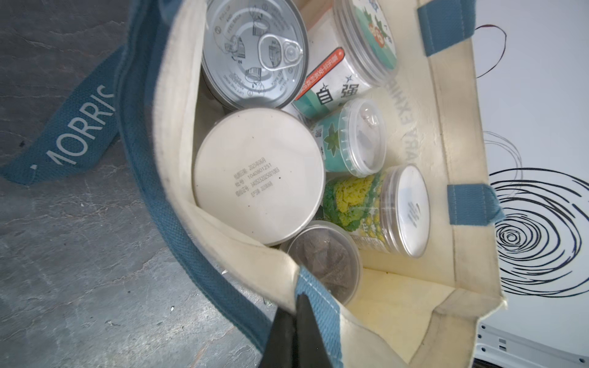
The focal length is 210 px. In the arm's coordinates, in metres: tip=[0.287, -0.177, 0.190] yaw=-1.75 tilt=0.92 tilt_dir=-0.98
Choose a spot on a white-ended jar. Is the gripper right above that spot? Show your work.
White-ended jar: pixel (258, 175)
Spot straight below the gripper: (178, 250)
Error right in the image ≈ 0.002 m
Error up in the image ≈ 0.060 m
Image right, in the arm's axes = (cos(yaw), sin(yaw)) = (cos(-1.75), sin(-1.75)) = (-0.178, -0.984)
Image up, in the arm's axes = (-sin(yaw), cos(yaw)) = (0.984, -0.178)
Move = error right × image right + error up × image up = 0.002 × (-0.178, -0.984) + 0.060 × (0.984, -0.178) = (0.059, -0.013) m
Target = tip + move = (0.287, -0.177) + (0.059, -0.013) = (0.346, -0.190) m
Distance to move = √(0.059² + (-0.013)²) = 0.060 m
Lined up (within 0.02 m)? 0.060 ≥ 0.02, so no
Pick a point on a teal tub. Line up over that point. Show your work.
Teal tub: pixel (353, 137)
Spot straight below the gripper: (178, 250)
Error right in the image ≈ 0.090 m
Error up in the image ≈ 0.100 m
Image right, in the arm's axes = (cos(yaw), sin(yaw)) = (cos(-1.75), sin(-1.75)) = (-0.178, -0.984)
Image up, in the arm's axes = (-sin(yaw), cos(yaw)) = (0.984, -0.178)
Move = error right × image right + error up × image up = 0.090 × (-0.178, -0.984) + 0.100 × (0.984, -0.178) = (0.082, -0.106) m
Target = tip + move = (0.287, -0.177) + (0.082, -0.106) = (0.369, -0.283) m
Distance to move = √(0.082² + (-0.106)²) = 0.134 m
Already lined up (within 0.02 m)? 0.134 ≥ 0.02, so no
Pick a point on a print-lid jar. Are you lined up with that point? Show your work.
Print-lid jar: pixel (367, 40)
Spot straight below the gripper: (178, 250)
Error right in the image ≈ 0.069 m
Error up in the image ≈ 0.158 m
Image right, in the arm's axes = (cos(yaw), sin(yaw)) = (cos(-1.75), sin(-1.75)) = (-0.178, -0.984)
Image up, in the arm's axes = (-sin(yaw), cos(yaw)) = (0.984, -0.178)
Move = error right × image right + error up × image up = 0.069 × (-0.178, -0.984) + 0.158 × (0.984, -0.178) = (0.143, -0.096) m
Target = tip + move = (0.287, -0.177) + (0.143, -0.096) = (0.430, -0.273) m
Distance to move = √(0.143² + (-0.096)²) = 0.172 m
Lined up (within 0.02 m)? 0.172 ≥ 0.02, so no
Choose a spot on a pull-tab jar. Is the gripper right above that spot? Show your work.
Pull-tab jar: pixel (254, 54)
Spot straight below the gripper: (178, 250)
Error right in the image ≈ 0.000 m
Error up in the image ≈ 0.137 m
Image right, in the arm's axes = (cos(yaw), sin(yaw)) = (cos(-1.75), sin(-1.75)) = (-0.178, -0.984)
Image up, in the arm's axes = (-sin(yaw), cos(yaw)) = (0.984, -0.178)
Move = error right × image right + error up × image up = 0.000 × (-0.178, -0.984) + 0.137 × (0.984, -0.178) = (0.135, -0.024) m
Target = tip + move = (0.287, -0.177) + (0.135, -0.024) = (0.422, -0.201) m
Distance to move = √(0.135² + (-0.024)²) = 0.137 m
Lined up (within 0.02 m)? 0.137 ≥ 0.02, so no
